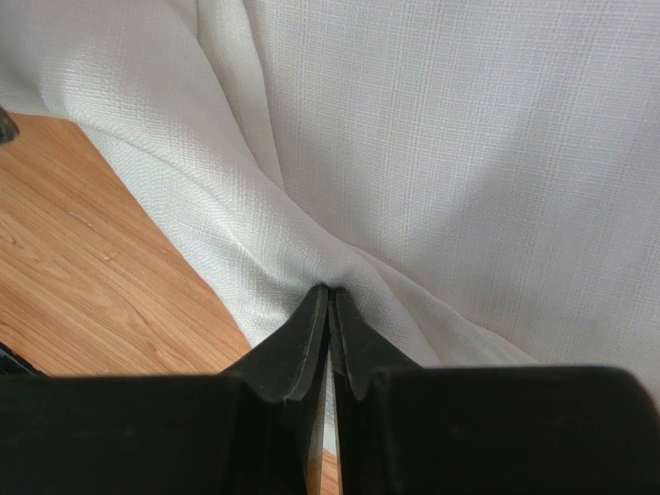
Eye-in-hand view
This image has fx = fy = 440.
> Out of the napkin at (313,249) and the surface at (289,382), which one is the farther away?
the napkin at (313,249)
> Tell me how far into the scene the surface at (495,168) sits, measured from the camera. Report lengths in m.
0.126m
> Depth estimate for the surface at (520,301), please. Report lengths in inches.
5.4in
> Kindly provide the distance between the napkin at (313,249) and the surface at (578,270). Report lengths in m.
0.077m
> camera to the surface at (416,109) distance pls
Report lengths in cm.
12.7cm
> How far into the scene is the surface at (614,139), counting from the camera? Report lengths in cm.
11.2cm
